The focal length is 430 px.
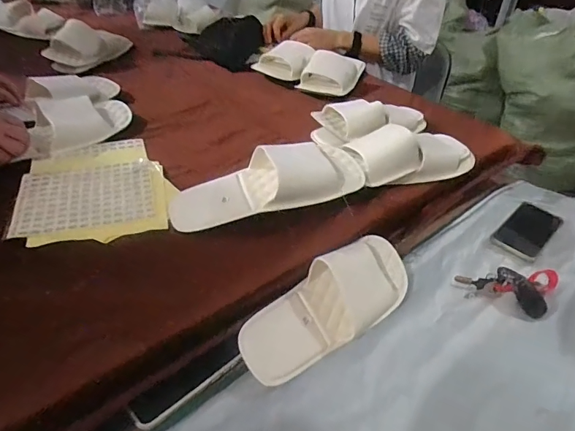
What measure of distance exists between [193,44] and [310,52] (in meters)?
0.33

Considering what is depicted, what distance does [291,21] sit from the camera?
45.18 inches

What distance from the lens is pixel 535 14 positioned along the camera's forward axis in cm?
204.1

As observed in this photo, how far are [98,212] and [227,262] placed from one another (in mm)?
187

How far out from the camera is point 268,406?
0.50m

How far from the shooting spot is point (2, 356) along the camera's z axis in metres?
0.45

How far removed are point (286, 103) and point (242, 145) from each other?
0.16 meters

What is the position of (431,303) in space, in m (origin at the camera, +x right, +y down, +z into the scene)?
(0.214, 0.131, 0.628)

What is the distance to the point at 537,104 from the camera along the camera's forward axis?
1.91 m

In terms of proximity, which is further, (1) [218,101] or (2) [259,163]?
(1) [218,101]

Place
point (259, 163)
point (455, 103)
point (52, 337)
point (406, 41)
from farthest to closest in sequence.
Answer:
point (455, 103), point (406, 41), point (259, 163), point (52, 337)

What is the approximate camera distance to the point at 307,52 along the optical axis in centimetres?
96.7

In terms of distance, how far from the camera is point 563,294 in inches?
25.50

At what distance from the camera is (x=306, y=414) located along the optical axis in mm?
495

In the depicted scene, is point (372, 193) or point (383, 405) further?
point (372, 193)

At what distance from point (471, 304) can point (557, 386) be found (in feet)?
0.48

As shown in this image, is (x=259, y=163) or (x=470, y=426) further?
(x=259, y=163)

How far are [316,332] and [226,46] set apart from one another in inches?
32.67

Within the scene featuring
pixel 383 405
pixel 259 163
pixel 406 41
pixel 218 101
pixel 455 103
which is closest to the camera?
pixel 383 405

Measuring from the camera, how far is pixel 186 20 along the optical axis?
3.897 ft

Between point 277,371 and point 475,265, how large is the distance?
37.4 centimetres

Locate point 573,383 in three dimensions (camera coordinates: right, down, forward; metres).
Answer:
(0.368, 0.215, 0.537)

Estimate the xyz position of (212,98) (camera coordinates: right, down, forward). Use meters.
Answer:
(-0.152, -0.240, 0.879)
